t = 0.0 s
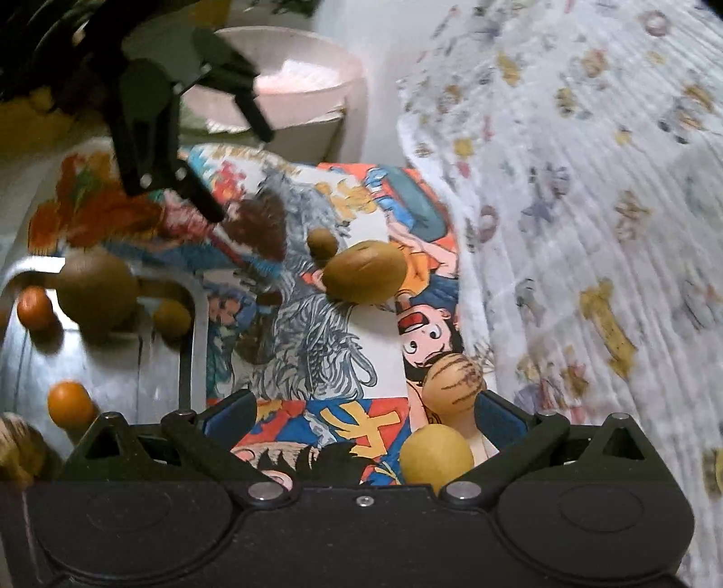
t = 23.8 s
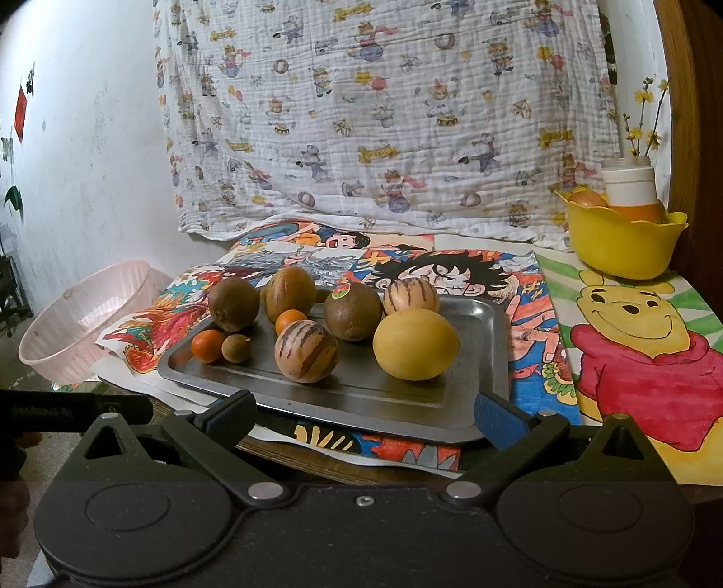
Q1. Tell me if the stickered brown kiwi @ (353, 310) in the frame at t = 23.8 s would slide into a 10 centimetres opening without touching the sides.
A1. Yes

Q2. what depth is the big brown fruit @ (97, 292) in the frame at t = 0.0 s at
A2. That's 17 centimetres.

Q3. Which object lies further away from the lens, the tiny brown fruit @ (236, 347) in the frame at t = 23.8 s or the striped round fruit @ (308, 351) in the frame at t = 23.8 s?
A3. It would be the tiny brown fruit.

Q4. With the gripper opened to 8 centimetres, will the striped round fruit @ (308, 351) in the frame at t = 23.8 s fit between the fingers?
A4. Yes

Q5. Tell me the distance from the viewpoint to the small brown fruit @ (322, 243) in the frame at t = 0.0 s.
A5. Somewhere near 30 centimetres.

